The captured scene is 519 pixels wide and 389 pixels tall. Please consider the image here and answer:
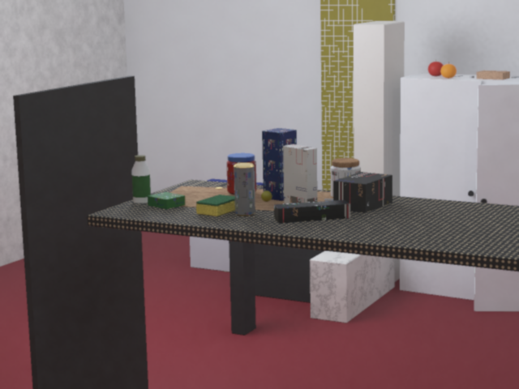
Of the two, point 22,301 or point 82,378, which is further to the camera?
point 22,301

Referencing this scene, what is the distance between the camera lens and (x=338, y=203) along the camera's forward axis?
280.2 cm

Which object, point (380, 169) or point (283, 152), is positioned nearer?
point (283, 152)

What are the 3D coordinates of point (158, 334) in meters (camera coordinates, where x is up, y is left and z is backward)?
(-0.578, 0.417, -4.518)

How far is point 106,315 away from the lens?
3362 millimetres

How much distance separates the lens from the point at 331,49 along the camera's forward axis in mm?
5673

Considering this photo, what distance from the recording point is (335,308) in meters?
4.613

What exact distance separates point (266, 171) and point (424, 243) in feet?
2.116

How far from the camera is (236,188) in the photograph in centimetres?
283.9

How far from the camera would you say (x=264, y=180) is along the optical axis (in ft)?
9.988

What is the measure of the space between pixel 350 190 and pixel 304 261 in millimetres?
2021

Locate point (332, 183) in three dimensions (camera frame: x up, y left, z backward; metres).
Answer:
(0.030, -0.203, -3.024)

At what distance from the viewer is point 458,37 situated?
5.362 meters

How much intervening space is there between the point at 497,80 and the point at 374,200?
198.8cm

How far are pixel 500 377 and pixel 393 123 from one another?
1454 mm

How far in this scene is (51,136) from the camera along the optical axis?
3.055 metres

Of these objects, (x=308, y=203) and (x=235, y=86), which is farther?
(x=235, y=86)

